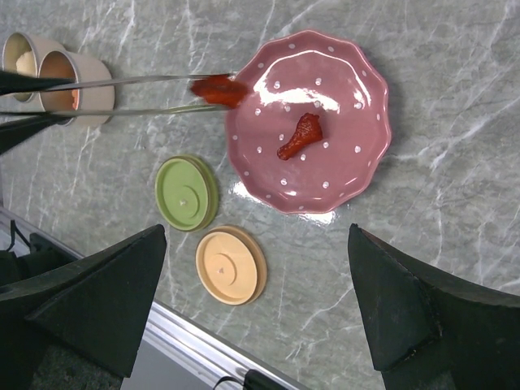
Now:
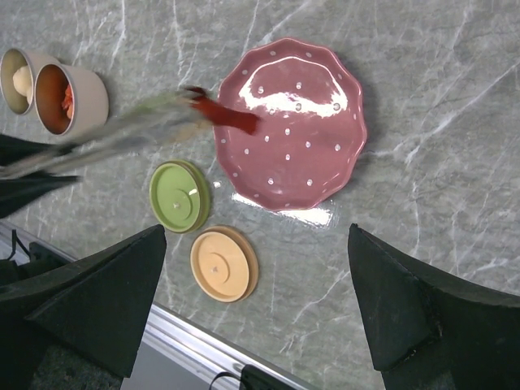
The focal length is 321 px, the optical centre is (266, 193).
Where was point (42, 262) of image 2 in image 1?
[43, 253]
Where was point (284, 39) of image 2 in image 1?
[305, 31]
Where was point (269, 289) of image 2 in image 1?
[277, 294]
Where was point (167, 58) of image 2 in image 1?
[178, 47]
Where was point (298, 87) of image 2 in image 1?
[318, 83]
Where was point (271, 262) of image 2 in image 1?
[281, 265]
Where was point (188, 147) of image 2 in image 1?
[197, 142]
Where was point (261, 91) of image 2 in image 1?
[277, 86]
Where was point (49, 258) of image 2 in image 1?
[50, 250]
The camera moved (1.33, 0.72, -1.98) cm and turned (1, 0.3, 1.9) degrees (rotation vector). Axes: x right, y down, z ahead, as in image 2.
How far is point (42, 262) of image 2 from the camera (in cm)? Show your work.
Match in image 1: (43, 253)
Lens distortion: small
Corrected for the turn = (43, 253) rotated by (-1, -0.3, -1.9) degrees = (42, 267)
Parallax in y = 267 - 262 = 5 px, too small to triangulate
Estimated depth ≈ 68.9 cm
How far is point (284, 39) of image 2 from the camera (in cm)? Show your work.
Match in image 1: (305, 31)
Lens distortion: small
Corrected for the turn = (305, 31) rotated by (-1, -0.3, -1.9) degrees = (298, 37)
Parallax in x = 298 - 284 = 14 px
Pixels from centre = 298 - 266 = 32 px
Depth = (focal length · move right - pixels from centre · move ahead) / parallax = (321 · 1.33 - 32 · (-1.98)) / 14 = (426.93 - (-63.36)) / 14 = 490.29 / 14 = 35.0 cm
